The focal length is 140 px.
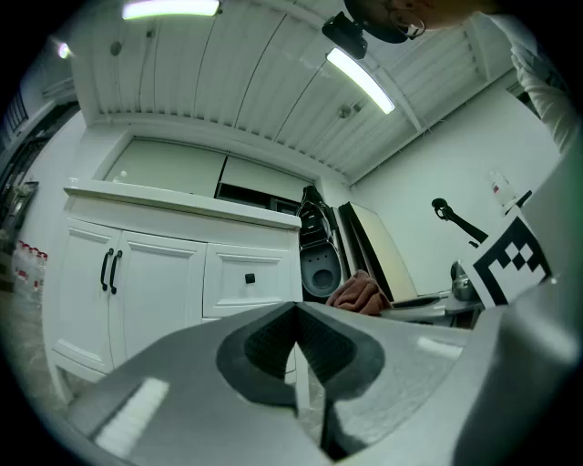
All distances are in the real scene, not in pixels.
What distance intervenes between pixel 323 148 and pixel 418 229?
7.272ft

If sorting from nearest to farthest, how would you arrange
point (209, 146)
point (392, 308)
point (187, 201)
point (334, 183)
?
point (392, 308) < point (187, 201) < point (209, 146) < point (334, 183)

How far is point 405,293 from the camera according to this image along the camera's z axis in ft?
5.041

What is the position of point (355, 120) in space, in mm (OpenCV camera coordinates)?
(1021, -1846, 1729)

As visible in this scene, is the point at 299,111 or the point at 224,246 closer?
the point at 224,246

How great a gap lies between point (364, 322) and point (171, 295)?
0.462 meters

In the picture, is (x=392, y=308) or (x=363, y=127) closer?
(x=392, y=308)

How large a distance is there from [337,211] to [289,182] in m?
1.028

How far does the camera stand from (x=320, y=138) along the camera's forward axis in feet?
6.957

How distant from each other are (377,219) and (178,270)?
2778 millimetres

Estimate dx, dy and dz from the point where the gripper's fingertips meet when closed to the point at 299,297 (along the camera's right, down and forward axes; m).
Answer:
(0.017, 0.186, 0.381)

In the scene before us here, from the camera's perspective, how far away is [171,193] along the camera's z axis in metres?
0.347

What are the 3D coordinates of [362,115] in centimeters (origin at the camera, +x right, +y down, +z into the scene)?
(109.6, -188.7, 162.2)

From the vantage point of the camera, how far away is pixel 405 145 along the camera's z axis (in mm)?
1934

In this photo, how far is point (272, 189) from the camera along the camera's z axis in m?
2.201

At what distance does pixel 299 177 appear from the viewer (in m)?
2.631

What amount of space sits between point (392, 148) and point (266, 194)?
2.537 m

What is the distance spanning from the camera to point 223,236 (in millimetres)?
433

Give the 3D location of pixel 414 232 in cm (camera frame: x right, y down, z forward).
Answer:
(205.9, -2.8, 186.2)

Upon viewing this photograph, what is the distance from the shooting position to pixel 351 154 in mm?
2381

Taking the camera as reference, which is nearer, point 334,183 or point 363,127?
point 363,127

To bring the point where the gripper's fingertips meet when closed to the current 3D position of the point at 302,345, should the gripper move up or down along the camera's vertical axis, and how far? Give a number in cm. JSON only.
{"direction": "down", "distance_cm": 3.8}

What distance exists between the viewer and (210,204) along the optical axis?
0.408m

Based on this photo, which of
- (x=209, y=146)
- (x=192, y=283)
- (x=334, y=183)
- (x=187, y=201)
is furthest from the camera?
(x=334, y=183)

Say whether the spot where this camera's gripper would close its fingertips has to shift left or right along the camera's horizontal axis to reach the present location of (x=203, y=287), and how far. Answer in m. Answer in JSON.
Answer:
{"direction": "left", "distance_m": 0.270}

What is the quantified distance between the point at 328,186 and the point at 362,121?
4.326ft

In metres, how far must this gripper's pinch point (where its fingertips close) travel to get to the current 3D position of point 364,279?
0.088
